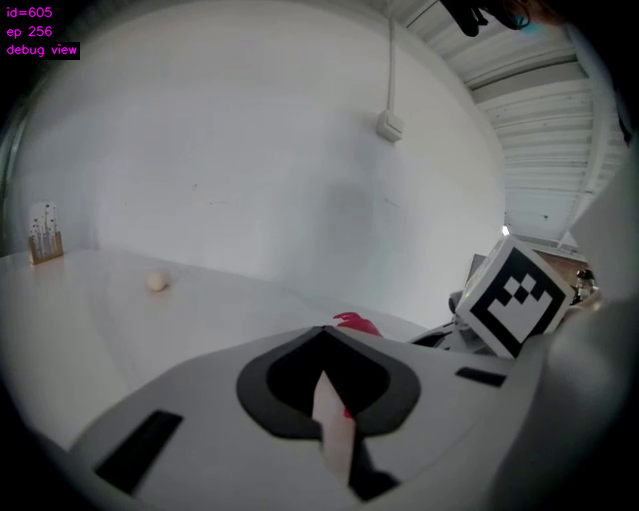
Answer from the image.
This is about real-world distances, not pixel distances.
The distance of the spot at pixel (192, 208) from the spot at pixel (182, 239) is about 8.6 centimeters.
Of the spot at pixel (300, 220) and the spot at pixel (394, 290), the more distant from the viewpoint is the spot at pixel (394, 290).
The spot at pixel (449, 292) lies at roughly 75.0 centimeters from the camera.
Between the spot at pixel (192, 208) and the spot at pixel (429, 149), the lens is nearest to the spot at pixel (192, 208).
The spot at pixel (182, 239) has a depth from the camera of 31.3 centimeters.
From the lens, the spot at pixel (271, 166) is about 34.8 centimeters away.
